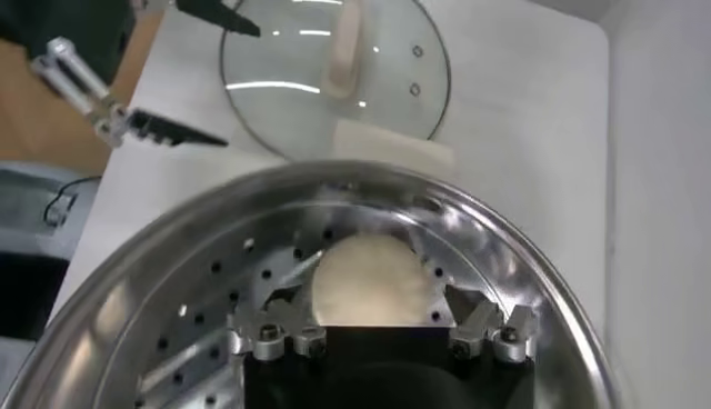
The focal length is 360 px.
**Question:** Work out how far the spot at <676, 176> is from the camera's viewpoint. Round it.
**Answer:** 16 inches

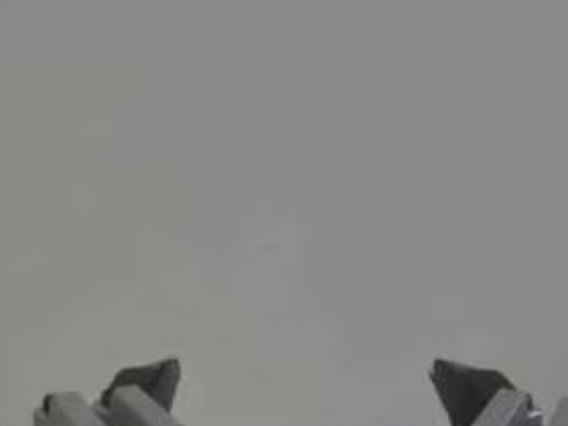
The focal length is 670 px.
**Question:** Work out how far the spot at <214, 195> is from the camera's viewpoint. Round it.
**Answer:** 18 inches

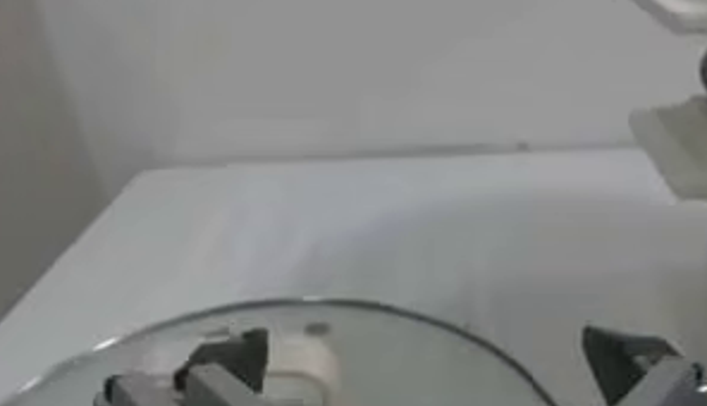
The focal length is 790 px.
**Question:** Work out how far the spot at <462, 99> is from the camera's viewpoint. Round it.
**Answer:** 25 inches

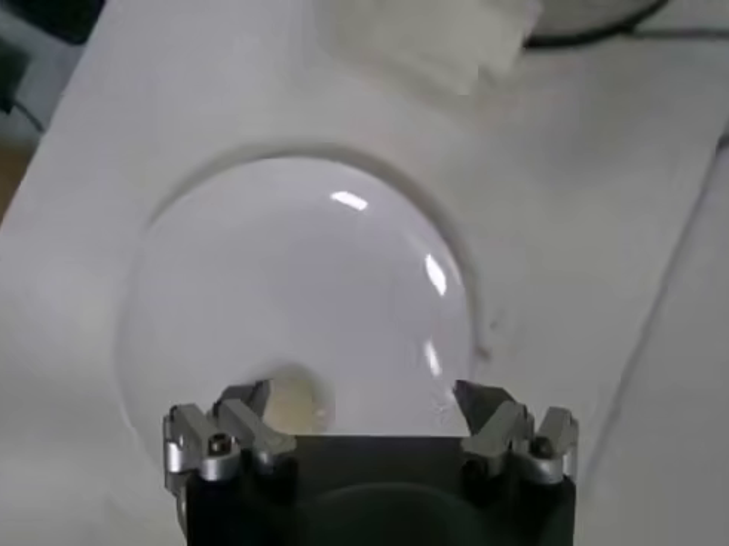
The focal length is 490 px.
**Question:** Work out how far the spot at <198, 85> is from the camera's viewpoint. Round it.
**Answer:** 17 inches

